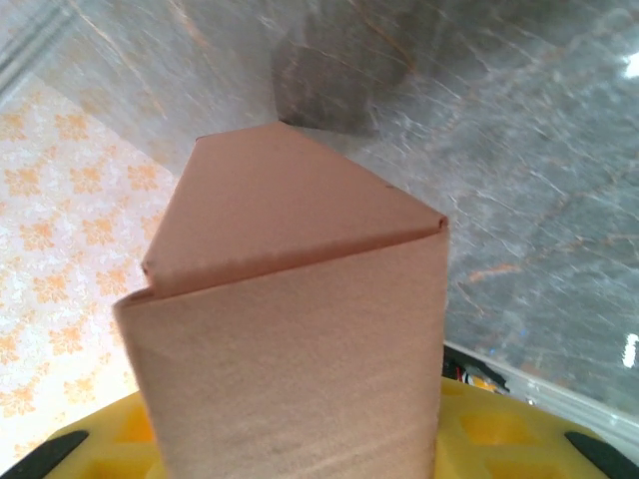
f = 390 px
How far off are the gripper fingertips from the salmon-orange thin-card paper box @ (283, 333)? Reply in plain English.
Distance from the fingertips to the salmon-orange thin-card paper box @ (283, 333): 0.046m.
